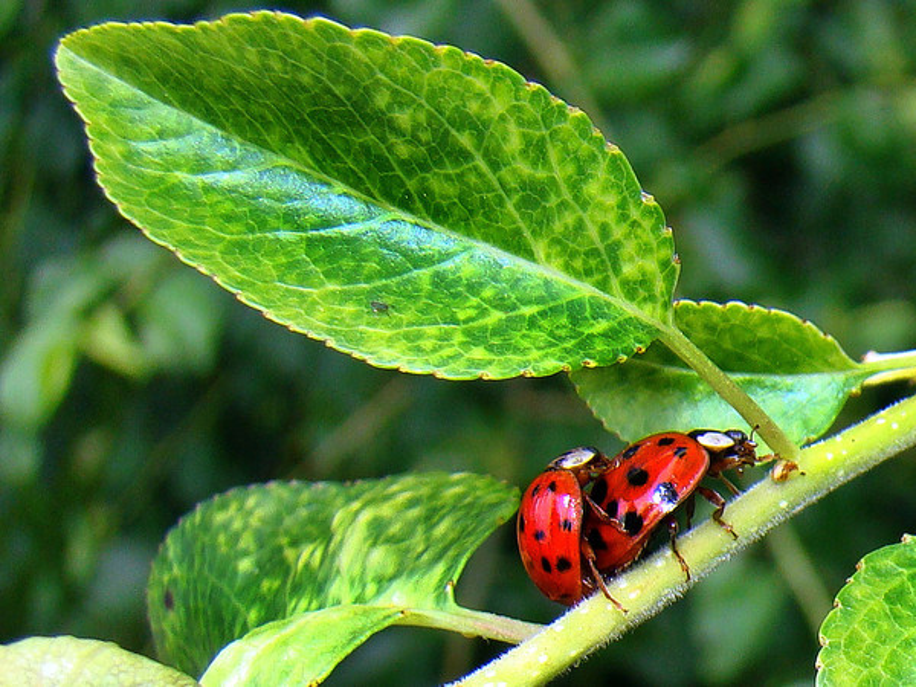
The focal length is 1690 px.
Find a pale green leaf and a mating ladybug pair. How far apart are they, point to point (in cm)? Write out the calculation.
Pale green leaf: at (316, 553), depth ≈ 6.3 cm
Mating ladybug pair: at (619, 506), depth ≈ 6.4 cm
Gap in the image plane ≈ 1.1 cm
Depth gap = 6.4 - 6.3 = 0.1 cm
Straight-line distance = sqrt(gap in the image plane^2 + depth gap^2) = sqrt(1.1^2 + 0.1^2) = 1.1 cm
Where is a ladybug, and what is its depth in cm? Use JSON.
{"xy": [658, 490], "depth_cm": 6.3}
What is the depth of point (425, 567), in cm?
6.1
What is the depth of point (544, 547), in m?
0.064
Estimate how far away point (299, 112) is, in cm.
5.6
